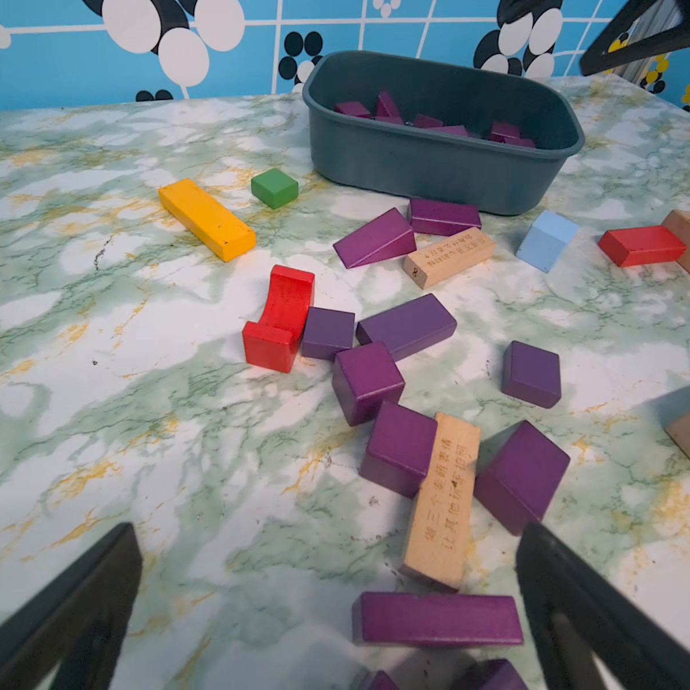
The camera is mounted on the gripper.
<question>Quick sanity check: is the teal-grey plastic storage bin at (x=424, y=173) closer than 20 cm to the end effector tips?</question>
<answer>No.</answer>
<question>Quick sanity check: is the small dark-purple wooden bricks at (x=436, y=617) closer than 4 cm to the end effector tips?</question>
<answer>No.</answer>
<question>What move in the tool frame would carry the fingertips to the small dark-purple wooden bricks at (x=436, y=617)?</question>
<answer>Right by 4.3 cm, down by 7.0 cm, forward by 2.1 cm.</answer>
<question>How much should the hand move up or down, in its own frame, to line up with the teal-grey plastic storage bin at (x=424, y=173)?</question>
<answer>Up by 4.4 cm.</answer>
